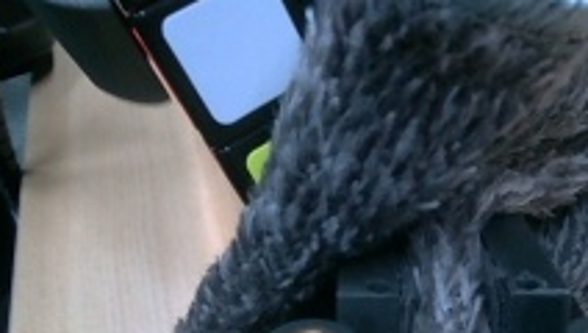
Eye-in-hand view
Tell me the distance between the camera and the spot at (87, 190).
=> Close to 11.3 inches.
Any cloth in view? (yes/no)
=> yes
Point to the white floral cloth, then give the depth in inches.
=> This image doesn't seem to have a white floral cloth in it.
